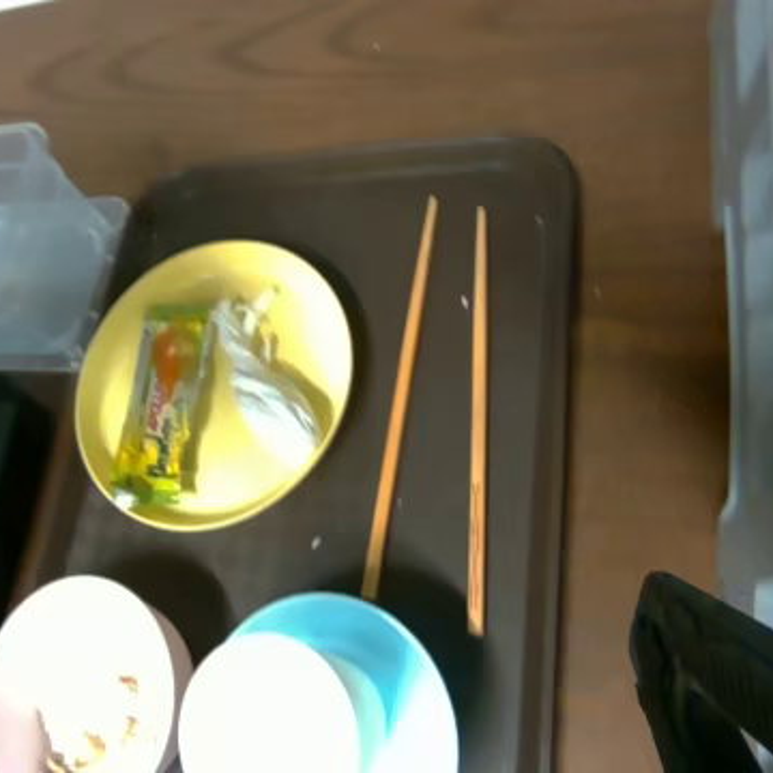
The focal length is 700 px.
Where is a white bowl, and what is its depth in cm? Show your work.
Position in the image: (82, 640)
Endpoints: (84, 576), (84, 731)
Span in the image = 731 - 576 = 155 px
Actual span: about 8.6 cm
Distance from the camera = focal length * actual span / span in the image = 700 * 8.6 / 155 = 38.8 cm
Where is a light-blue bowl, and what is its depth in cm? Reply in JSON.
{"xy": [344, 625], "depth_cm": 31.5}
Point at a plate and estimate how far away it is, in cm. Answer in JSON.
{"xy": [243, 479], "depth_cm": 40.7}
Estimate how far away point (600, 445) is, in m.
0.347
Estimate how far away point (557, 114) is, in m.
0.423
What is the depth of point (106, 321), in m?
0.462
